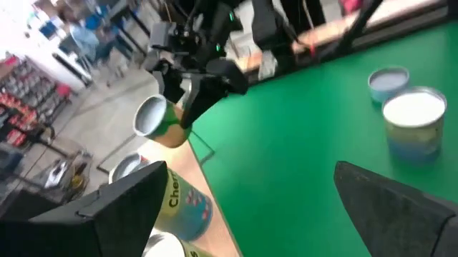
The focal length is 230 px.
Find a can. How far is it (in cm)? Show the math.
Position in the image: (413, 109)
Edges: (414, 87), (414, 160)
Size in pixels = 160 − 87 = 73 px
Real size ≈ 10.5 cm
Distance from the camera = focal length × real size ÷ size in pixels = 230 × 10.5 ÷ 73 = 33.1 cm
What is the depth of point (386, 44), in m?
0.53
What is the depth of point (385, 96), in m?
0.43
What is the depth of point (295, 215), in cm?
39.6
